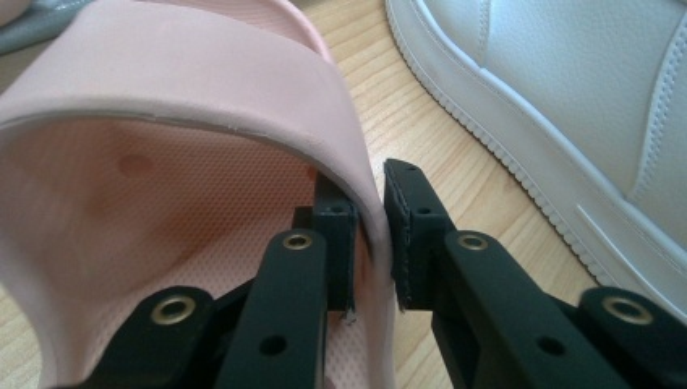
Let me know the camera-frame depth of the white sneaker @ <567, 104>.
Approximately 14.1 cm.
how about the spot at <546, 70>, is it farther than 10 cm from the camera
Yes.
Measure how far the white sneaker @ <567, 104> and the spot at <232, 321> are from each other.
Approximately 14.7 cm.
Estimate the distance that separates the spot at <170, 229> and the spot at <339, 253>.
Approximately 8.2 cm.
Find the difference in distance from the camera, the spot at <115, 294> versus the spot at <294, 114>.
Approximately 2.9 cm.
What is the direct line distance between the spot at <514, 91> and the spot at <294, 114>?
Approximately 11.8 cm.
